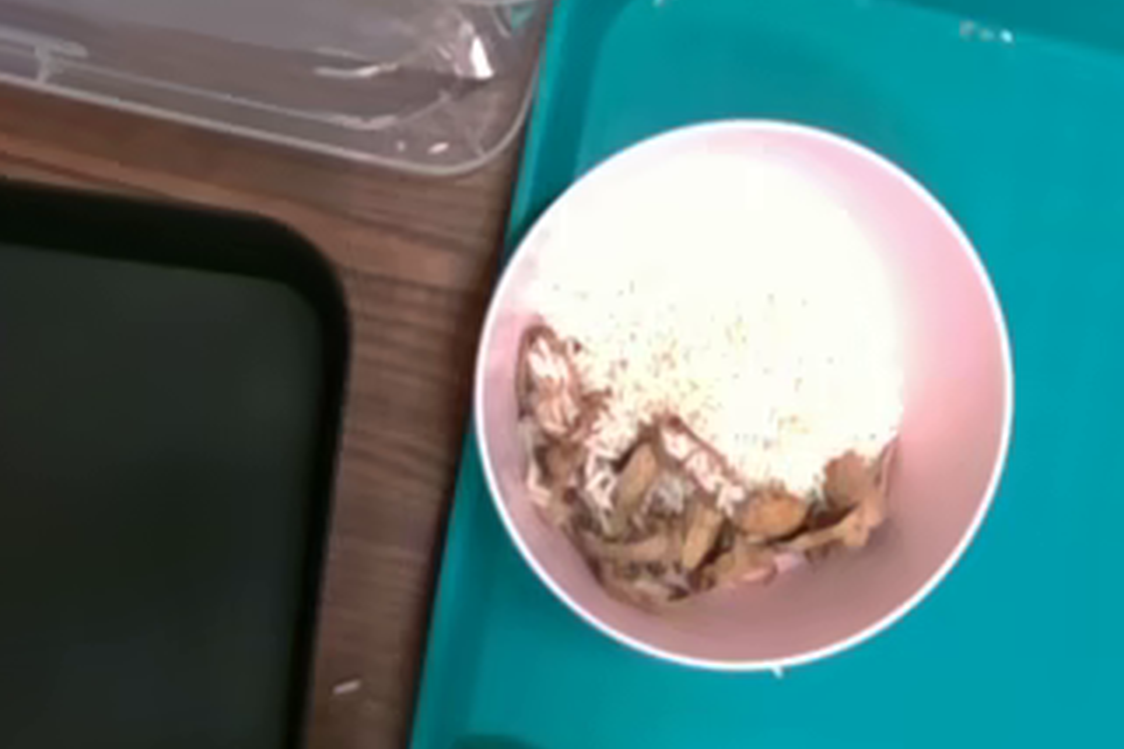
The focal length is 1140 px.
sensor-to-bowl at (751, 628) distance (centimetres): 27
width (the bowl at (751, 628)) (centimetres): 12
